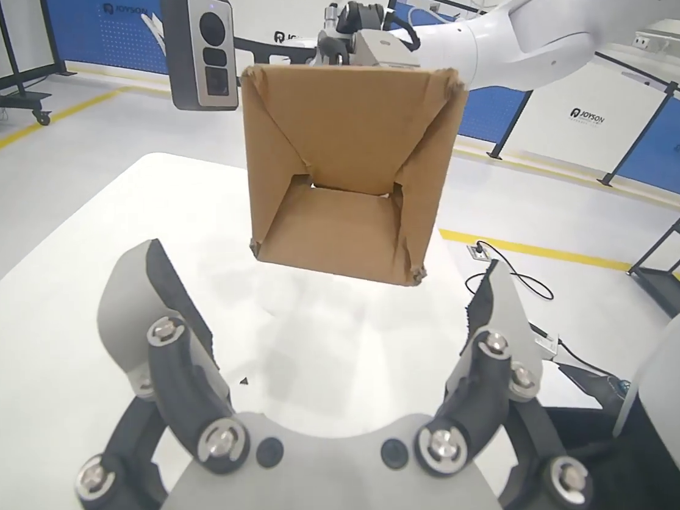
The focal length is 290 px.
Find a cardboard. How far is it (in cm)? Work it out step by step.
Position in the image: (348, 151)
Edges: (347, 275), (354, 66)
Size in the image = sqrt((354 - 347)^2 + (275 - 66)^2) = 209 px
True size: about 8.1 cm
Distance = focal length * true size / size in the image = 290 * 8.1 / 209 = 11.2 cm
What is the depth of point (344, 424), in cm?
27.0
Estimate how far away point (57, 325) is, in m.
0.27
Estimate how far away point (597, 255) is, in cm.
191.4
